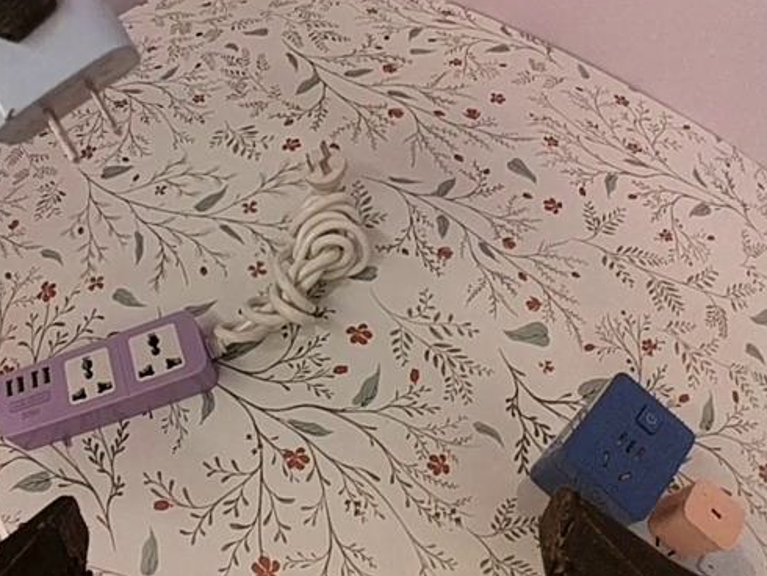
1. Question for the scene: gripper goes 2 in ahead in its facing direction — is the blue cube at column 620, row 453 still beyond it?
yes
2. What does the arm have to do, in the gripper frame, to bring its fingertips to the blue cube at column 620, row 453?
152 mm right, 92 mm down and 94 mm forward
